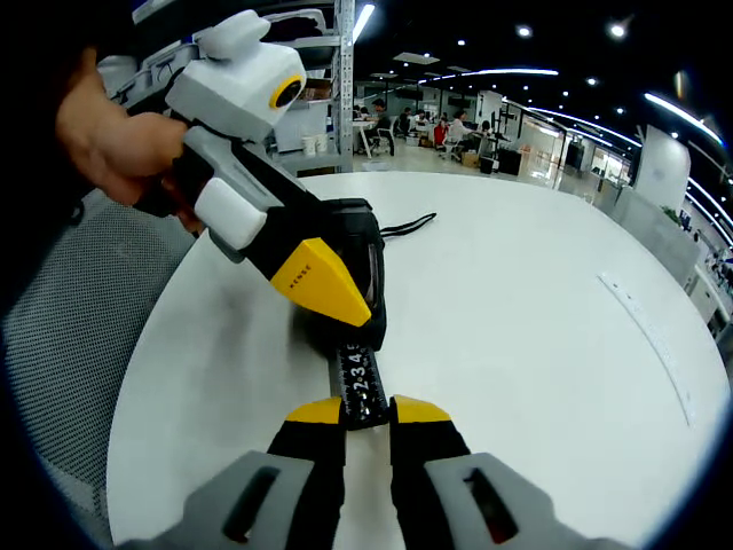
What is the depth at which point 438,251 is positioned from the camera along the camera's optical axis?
261 millimetres

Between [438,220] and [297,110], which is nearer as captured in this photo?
[438,220]

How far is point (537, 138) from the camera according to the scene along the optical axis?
3.64 m

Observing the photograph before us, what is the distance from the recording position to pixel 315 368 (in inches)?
5.94

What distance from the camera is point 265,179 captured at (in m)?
0.14

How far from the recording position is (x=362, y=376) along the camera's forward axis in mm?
123

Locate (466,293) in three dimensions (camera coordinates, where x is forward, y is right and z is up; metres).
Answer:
(0.209, 0.088, -0.010)

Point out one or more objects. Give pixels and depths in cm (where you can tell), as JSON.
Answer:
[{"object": "case", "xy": [349, 258], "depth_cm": 13.3}, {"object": "black blade", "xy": [356, 380], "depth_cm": 12.0}, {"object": "mesh chair", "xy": [81, 343]}]

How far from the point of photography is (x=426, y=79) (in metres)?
4.24

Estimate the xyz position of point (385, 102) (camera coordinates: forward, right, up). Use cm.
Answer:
(458.9, 36.1, 428.9)

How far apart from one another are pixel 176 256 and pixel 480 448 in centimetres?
39.5

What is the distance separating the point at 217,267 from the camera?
0.24 m

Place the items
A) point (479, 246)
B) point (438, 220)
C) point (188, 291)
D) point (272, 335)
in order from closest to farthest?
point (272, 335), point (188, 291), point (479, 246), point (438, 220)

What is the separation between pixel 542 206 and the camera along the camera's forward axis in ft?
1.42

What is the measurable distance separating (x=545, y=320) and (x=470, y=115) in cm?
623.8

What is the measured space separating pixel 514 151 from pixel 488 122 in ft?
3.80

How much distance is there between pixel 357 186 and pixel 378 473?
1.457 ft

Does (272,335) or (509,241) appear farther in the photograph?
(509,241)
